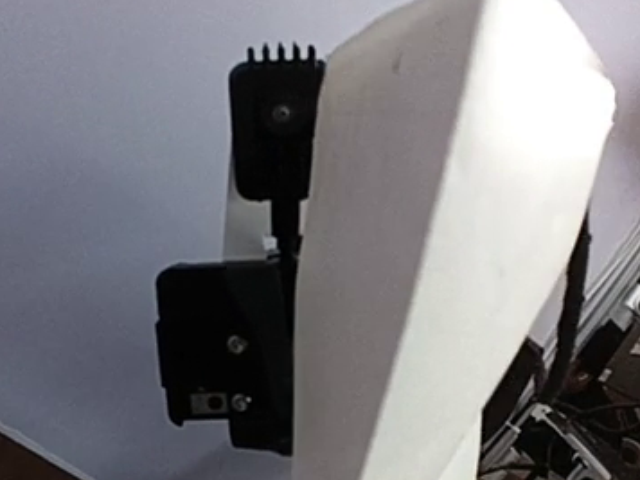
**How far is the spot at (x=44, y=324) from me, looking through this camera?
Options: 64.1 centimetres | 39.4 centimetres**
64.1 centimetres

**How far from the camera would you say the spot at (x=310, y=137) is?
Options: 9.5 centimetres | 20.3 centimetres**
20.3 centimetres

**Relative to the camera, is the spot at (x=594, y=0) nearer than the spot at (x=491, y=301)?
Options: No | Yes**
No

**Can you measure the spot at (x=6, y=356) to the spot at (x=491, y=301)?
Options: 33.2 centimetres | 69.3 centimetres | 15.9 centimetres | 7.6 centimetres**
69.3 centimetres

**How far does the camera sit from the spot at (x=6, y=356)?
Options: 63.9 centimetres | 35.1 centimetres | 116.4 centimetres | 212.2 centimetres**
63.9 centimetres

